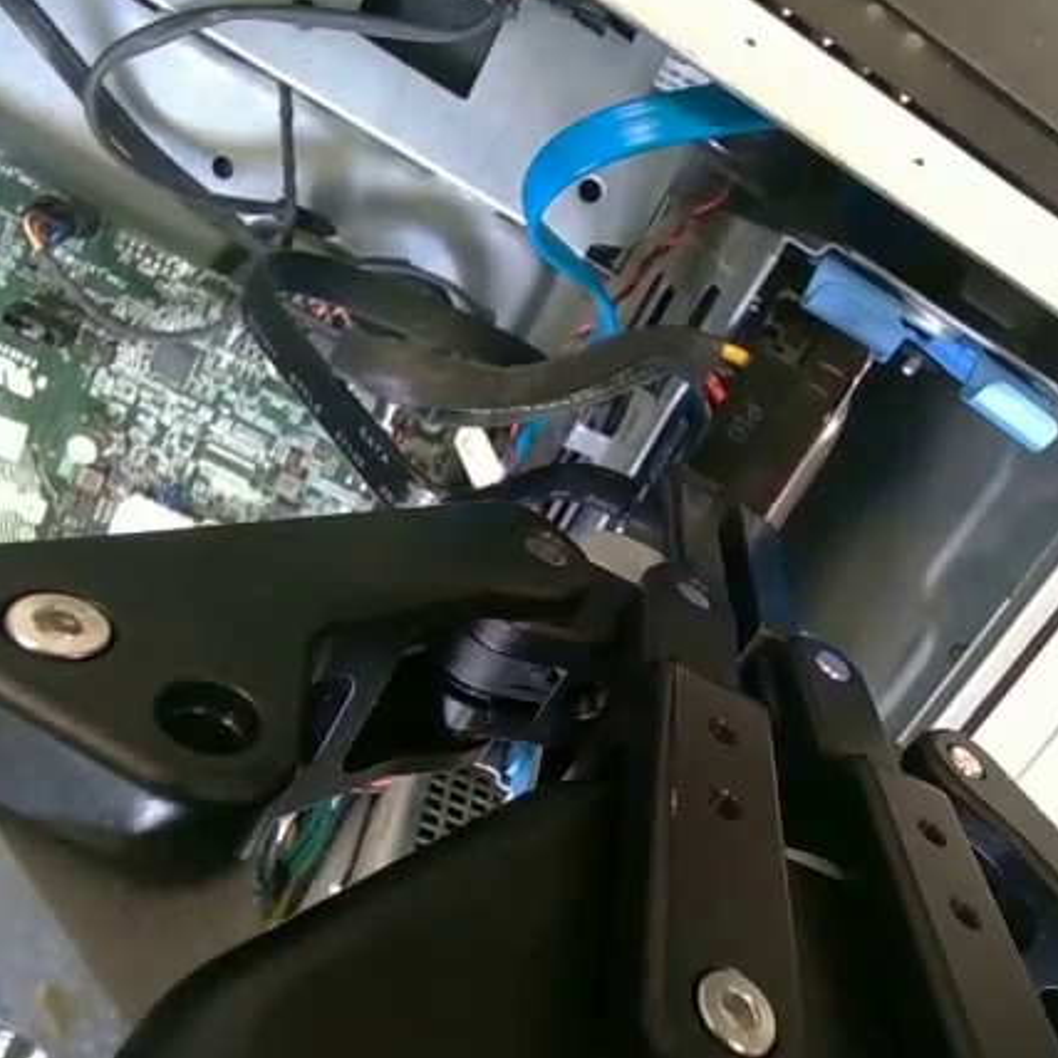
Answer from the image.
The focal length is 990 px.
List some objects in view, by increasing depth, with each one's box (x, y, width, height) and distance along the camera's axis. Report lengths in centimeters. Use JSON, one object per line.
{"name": "blue flat cable", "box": [523, 87, 248, 250], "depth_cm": 13.8}
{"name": "black cable", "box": [332, 327, 406, 99], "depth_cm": 14.2}
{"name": "black cable", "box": [32, 245, 206, 97], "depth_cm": 27.7}

